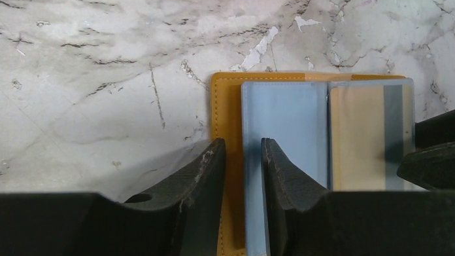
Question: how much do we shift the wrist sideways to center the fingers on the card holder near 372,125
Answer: Right 8.0 centimetres.

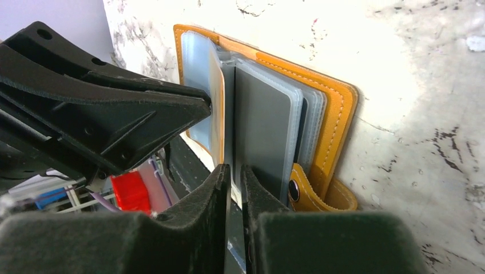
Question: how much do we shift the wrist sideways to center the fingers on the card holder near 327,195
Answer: Right 4.4 centimetres.

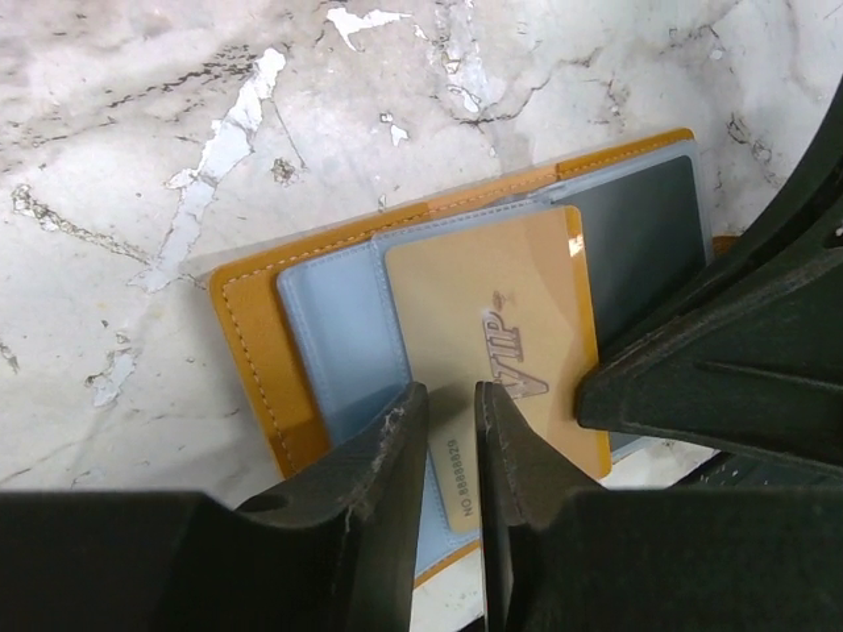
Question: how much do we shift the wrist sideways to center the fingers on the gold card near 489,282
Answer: Right 1.0 centimetres.

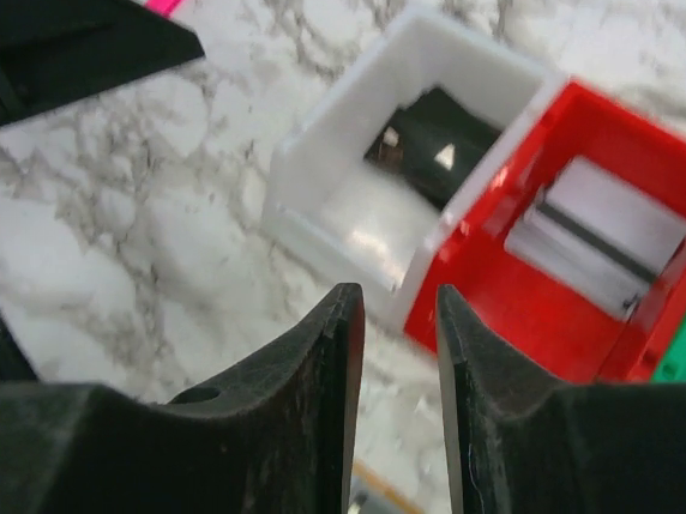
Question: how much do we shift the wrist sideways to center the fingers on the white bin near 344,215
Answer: Left 4.7 centimetres.

